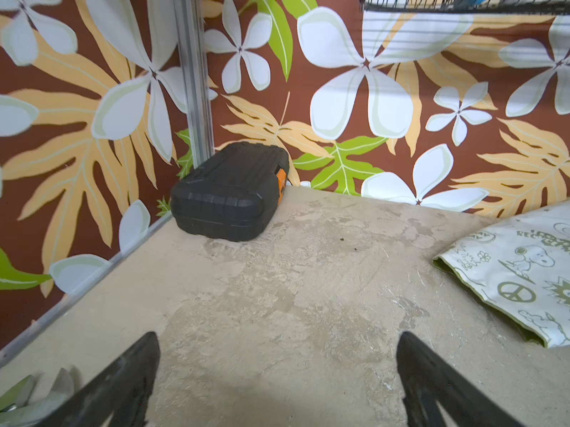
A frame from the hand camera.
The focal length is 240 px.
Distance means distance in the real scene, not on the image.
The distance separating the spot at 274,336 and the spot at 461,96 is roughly 0.460 m.
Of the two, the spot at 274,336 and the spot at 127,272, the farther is the spot at 127,272.
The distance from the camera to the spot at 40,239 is 0.261 m.
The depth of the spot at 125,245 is 0.384 m.
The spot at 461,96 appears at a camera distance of 0.408 m.
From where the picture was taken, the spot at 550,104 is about 0.387 m away.
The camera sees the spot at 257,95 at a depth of 0.477 m.
